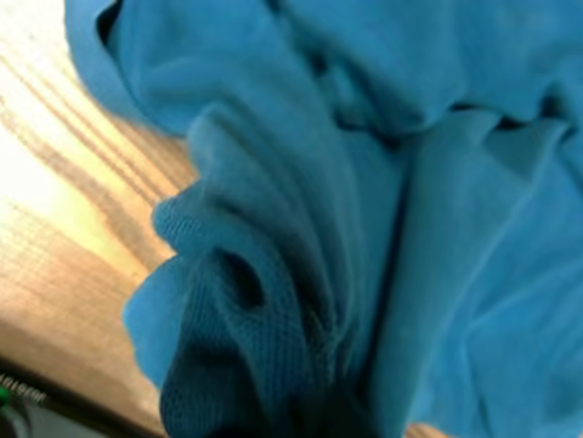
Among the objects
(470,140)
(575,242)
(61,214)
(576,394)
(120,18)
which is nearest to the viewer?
(120,18)

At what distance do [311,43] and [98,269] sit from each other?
7.27 inches

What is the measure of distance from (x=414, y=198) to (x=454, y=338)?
148 millimetres

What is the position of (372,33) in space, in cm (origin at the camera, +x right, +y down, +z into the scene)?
(4.8, -10.9, 23.1)

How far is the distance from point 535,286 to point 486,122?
17.1 centimetres

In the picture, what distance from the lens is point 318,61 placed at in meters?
0.237

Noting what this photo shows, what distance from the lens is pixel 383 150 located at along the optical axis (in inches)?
10.17

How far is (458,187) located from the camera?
25.8cm

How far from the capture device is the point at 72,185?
223 millimetres

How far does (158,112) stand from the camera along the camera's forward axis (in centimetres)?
21.4

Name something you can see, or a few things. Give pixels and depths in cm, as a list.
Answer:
- cloth [419, 183]: 25.6 cm

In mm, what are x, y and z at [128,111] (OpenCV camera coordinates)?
(-88, -58, 213)

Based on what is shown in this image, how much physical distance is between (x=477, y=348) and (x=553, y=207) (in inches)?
5.50

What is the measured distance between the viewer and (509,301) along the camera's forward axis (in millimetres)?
342

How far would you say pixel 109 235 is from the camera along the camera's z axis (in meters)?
0.236

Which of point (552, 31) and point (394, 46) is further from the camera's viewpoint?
point (552, 31)

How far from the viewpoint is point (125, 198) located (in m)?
0.233

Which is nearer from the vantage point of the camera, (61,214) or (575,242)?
(61,214)
